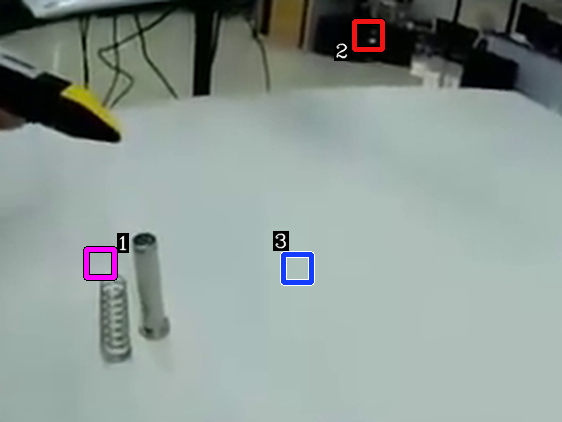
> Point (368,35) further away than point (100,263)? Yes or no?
Yes
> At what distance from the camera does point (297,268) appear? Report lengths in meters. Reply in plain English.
Around 0.275 meters.
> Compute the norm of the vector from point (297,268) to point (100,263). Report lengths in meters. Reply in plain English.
approx 0.128 meters
